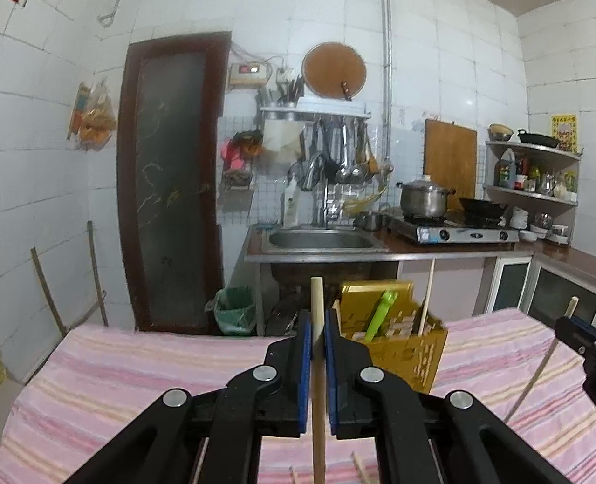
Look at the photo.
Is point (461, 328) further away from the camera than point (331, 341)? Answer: Yes
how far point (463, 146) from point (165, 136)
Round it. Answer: 6 ft
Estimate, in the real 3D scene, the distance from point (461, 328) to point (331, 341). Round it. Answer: 2 ft
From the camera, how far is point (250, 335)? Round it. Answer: 4 ft
